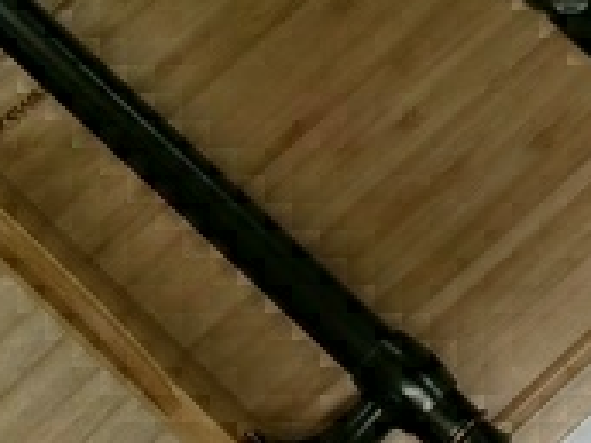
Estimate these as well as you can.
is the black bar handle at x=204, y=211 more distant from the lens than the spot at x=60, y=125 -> no
